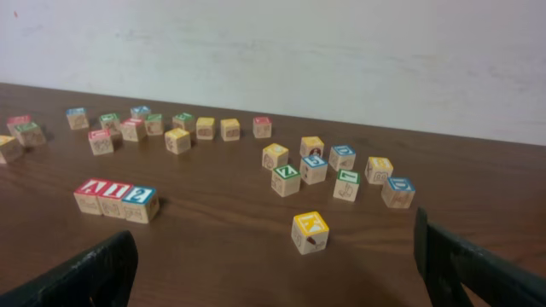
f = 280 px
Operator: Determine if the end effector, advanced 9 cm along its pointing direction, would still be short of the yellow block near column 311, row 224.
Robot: Yes
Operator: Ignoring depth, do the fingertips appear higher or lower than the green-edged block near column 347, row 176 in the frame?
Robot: The fingertips are lower in the frame.
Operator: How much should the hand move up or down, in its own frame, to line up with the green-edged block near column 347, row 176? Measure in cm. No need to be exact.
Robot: Shift 12 cm down.
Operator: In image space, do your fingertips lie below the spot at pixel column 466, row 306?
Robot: No.
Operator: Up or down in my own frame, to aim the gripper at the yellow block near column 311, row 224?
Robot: Shift down.
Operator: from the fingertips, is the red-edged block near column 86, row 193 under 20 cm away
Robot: No
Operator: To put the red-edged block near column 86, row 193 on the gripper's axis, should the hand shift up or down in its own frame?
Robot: Move the gripper down.
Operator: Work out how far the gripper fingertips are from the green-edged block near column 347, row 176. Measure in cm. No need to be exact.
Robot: Something like 31 cm.
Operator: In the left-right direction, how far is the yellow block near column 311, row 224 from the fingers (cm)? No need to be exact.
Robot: Something like 4 cm to the right.
